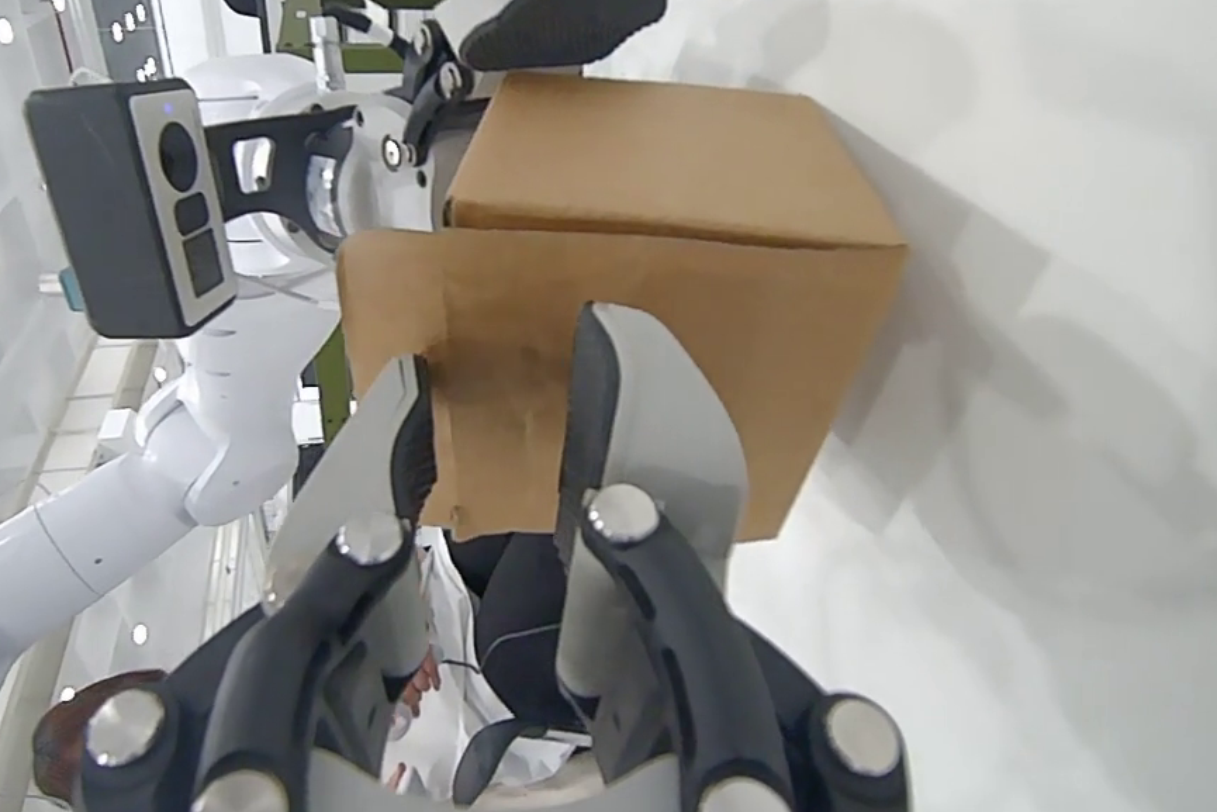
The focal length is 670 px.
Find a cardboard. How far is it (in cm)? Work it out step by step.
Location: (726, 217)
Edge pixels: (342, 305), (888, 307)
Size in pixels = sqrt((888 - 342)^2 + (307 - 305)^2) = 546 px
Physical size ≈ 10.7 cm
Distance = focal length * physical size / size in pixels = 670 * 10.7 / 546 = 13.1 cm
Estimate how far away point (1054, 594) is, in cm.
11.8
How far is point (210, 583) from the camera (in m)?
5.906
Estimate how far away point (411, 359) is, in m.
0.123
